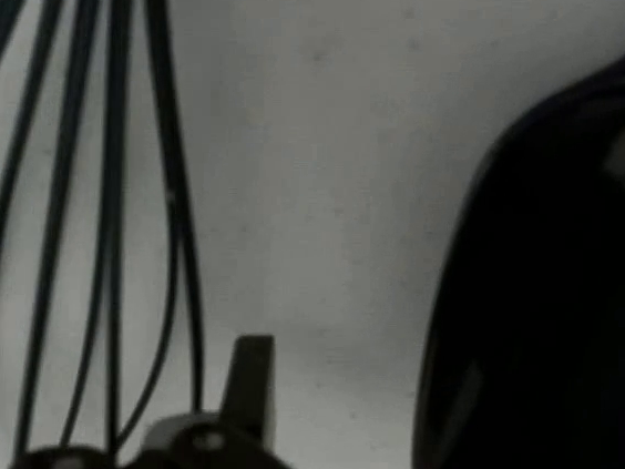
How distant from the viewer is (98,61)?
0.456ft

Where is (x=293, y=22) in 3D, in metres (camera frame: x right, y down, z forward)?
(-0.003, -0.034, 0.132)

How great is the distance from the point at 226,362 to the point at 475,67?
0.080m

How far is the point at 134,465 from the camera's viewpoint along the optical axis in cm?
11.7

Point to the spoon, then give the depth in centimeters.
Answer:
[601, 309], 13.4 centimeters

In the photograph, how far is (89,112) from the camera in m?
0.143

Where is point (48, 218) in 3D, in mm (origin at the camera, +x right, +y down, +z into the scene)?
(-49, -3, 153)

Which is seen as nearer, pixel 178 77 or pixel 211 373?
pixel 178 77

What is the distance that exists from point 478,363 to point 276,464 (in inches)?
1.92

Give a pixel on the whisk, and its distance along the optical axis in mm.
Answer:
(53,222), 153 mm

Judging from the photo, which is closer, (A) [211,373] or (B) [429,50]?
(B) [429,50]

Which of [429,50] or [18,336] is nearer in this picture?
[429,50]

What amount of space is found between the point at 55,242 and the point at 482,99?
8.3cm

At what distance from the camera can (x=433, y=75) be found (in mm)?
135

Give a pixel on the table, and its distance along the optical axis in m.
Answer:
(314, 132), 0.142 m

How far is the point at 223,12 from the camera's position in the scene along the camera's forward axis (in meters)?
0.132

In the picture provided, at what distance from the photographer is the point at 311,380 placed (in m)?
0.173

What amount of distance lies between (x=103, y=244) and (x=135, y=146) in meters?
0.021

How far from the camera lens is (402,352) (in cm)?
16.8

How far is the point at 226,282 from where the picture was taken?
0.160 meters
